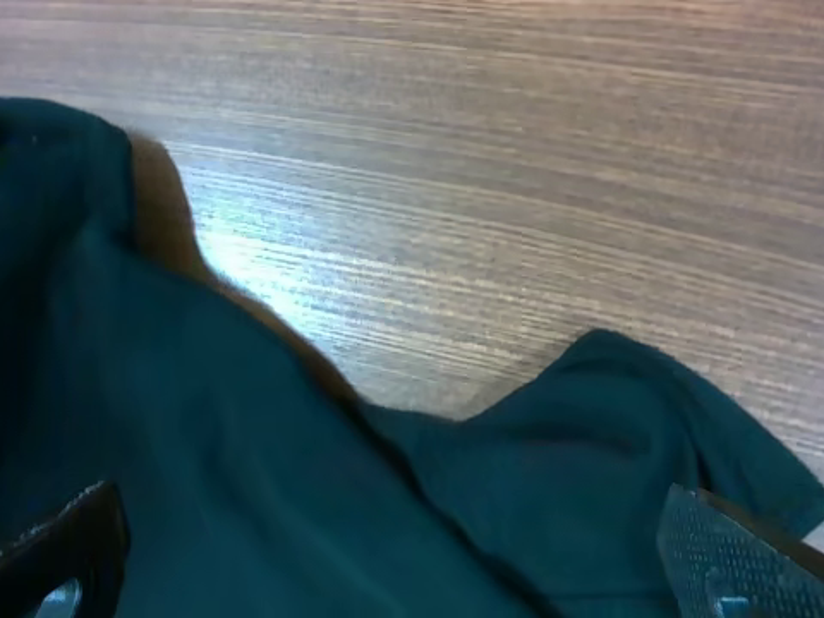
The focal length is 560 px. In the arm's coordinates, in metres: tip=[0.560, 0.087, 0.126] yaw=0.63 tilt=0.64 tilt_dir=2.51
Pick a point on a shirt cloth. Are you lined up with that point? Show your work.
Shirt cloth: at (206, 430)
Where the gripper would land, going straight down: (476, 455)
Offset right in the image ≈ -0.117 m
Offset up in the image ≈ 0.006 m
Image right, in the arm's axes = (cos(yaw), sin(yaw)) = (cos(0.63), sin(0.63)) = (0.808, 0.589)
Image up, in the arm's axes = (-sin(yaw), cos(yaw)) = (-0.589, 0.808)
Move = offset right × image right + offset up × image up = -0.117 × (0.808, 0.589) + 0.006 × (-0.589, 0.808) = (-0.098, -0.064) m
Target = tip + move = (0.560, 0.087) + (-0.098, -0.064) = (0.462, 0.023) m
Distance to move = √((-0.098)² + (-0.064)²) = 0.117 m
Lined up (within 0.02 m)? 0.117 ≥ 0.02, so no
